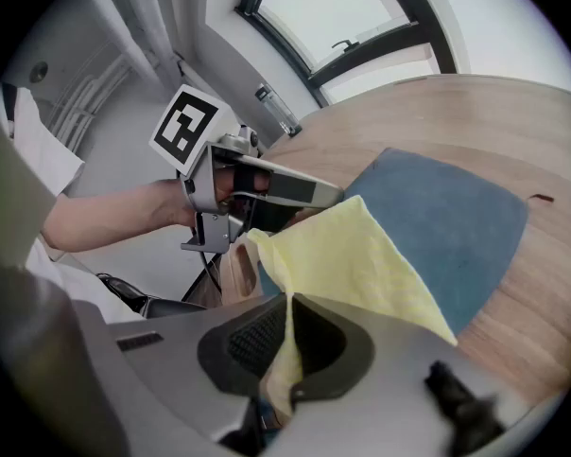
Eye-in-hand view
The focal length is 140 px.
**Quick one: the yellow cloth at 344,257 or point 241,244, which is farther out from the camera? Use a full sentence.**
Of point 241,244 and the yellow cloth at 344,257, the more distant from the viewpoint is point 241,244.

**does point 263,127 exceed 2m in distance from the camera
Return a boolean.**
False

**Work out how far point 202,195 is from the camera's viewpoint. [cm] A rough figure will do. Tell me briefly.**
The z-distance from the camera to point 202,195 is 10cm.

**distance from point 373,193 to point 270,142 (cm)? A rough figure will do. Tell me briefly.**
Point 373,193 and point 270,142 are 168cm apart.

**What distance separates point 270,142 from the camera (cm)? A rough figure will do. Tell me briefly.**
Point 270,142 sits 148cm from the camera.

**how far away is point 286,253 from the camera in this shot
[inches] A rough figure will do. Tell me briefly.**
From the lens, point 286,253 is about 5in away.

